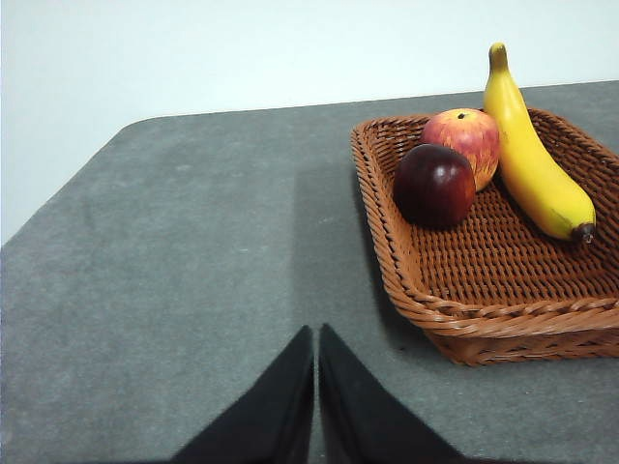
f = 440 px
<question>Swinging the camera to the left, is the yellow banana lost from view later or earlier than the middle of the current shot?</question>
<answer>Earlier</answer>
<question>If you kept only the pixel columns with index above width / 2, would the yellow banana still be visible?</question>
<answer>Yes</answer>
